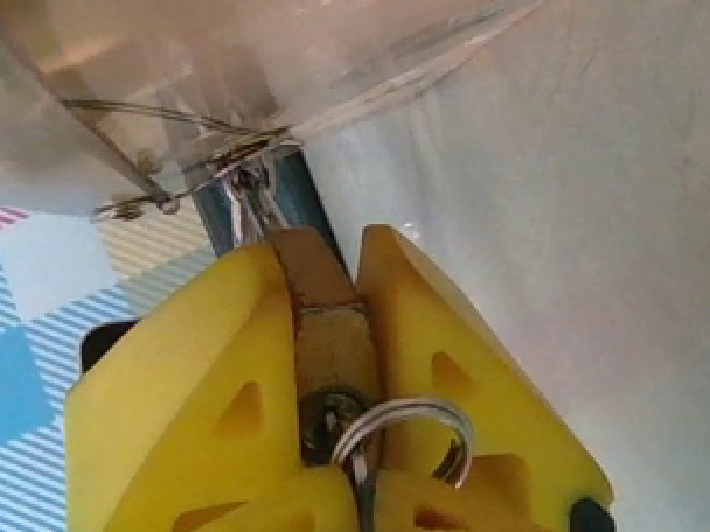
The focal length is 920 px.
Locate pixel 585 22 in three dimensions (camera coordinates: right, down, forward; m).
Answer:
(0.036, -0.038, 0.140)

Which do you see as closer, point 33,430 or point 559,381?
point 559,381

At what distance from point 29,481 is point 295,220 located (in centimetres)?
37.2

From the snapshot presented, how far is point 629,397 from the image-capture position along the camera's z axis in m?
0.20

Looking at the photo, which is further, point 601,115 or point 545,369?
point 545,369

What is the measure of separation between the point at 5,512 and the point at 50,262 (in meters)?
0.21

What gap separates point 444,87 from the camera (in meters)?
0.22

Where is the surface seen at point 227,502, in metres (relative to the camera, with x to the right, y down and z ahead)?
(-0.013, 0.023, 0.094)

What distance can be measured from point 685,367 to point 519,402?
0.07 m

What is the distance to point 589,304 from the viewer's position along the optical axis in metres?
0.19

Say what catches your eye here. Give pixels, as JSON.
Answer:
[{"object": "small ring", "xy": [402, 435]}, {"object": "key", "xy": [321, 353]}]

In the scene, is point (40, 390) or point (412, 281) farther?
point (40, 390)

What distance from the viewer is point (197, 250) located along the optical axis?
80.4 centimetres

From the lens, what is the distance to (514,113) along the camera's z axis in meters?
0.19

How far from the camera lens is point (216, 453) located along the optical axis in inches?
3.67

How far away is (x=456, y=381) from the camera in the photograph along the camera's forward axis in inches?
4.23

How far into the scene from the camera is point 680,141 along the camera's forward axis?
0.13 meters
